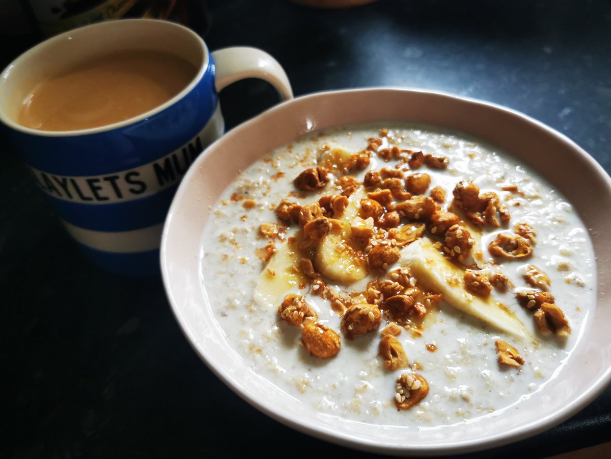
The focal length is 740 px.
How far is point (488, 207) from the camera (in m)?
0.27
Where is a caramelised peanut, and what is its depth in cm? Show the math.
Pixel: (416, 208)
Endpoints: (394, 209), (434, 206)
Size in the image = √((434 − 394)² + (209 − 206)²) = 40 px
Physical size ≈ 1.5 cm
Distance = focal length × physical size / size in the image = 740 × 1.5 / 40 = 27.8 cm
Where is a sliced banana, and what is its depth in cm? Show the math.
Pixel: (454, 286)
Endpoints: (404, 248), (526, 335)
Size in the image = √((526 − 404)² + (335 − 248)²) = 150 px
Physical size ≈ 5.0 cm
Distance = focal length × physical size / size in the image = 740 × 5.0 / 150 = 24.7 cm
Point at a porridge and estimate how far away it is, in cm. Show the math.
Pixel: (399, 275)
Endpoints: (204, 251), (592, 300)
Size in the image = √((592 − 204)² + (300 − 251)²) = 391 px
Physical size ≈ 13.4 cm
Distance = focal length × physical size / size in the image = 740 × 13.4 / 391 = 25.4 cm
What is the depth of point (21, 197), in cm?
33.2
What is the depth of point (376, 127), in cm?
31.1
